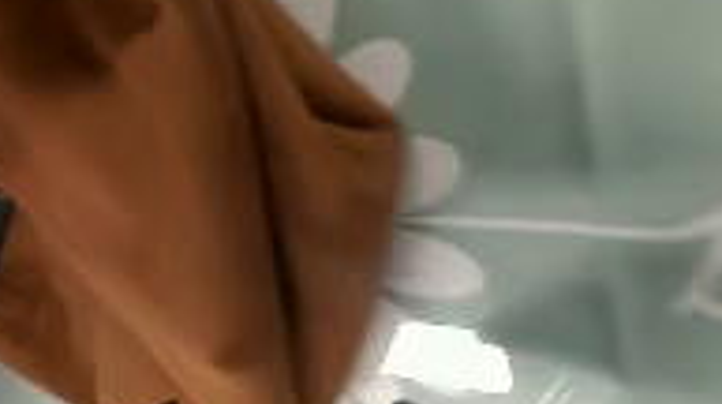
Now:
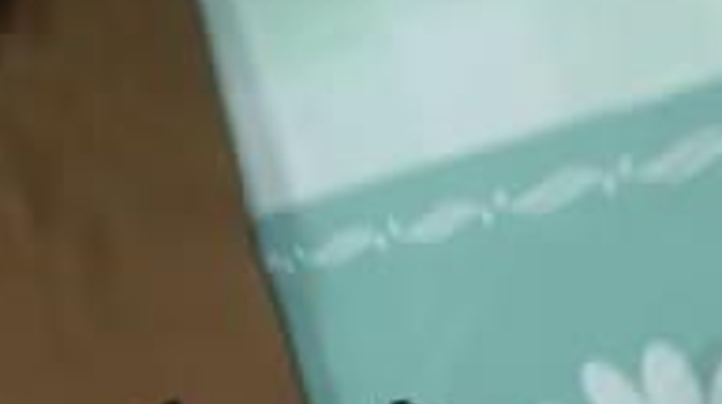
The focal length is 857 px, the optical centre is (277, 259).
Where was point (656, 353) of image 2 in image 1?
out of view
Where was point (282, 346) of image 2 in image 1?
out of view
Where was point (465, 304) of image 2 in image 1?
out of view
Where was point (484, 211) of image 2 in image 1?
out of view
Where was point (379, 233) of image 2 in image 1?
out of view
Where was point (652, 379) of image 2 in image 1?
out of view
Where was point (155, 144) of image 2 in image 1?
out of view
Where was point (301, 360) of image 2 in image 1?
out of view
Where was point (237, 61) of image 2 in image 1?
out of view
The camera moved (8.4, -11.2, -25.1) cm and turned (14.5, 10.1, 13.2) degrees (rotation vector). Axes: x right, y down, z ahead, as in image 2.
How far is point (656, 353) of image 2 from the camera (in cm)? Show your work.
Same point in image 1: out of view, so can't triangulate
Depth by eye ≈ 26.4 cm
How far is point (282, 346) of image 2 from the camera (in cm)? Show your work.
Same point in image 1: out of view, so can't triangulate
Depth by eye ≈ 32.0 cm
